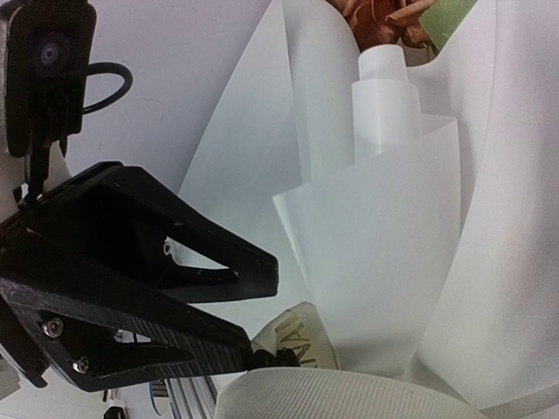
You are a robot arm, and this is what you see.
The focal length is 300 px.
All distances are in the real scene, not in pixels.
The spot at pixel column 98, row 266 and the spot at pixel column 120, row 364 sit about 1.5 in from each other.
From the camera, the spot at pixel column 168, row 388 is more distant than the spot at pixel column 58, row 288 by 10.2 in.
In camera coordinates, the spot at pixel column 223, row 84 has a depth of 20.1 in.
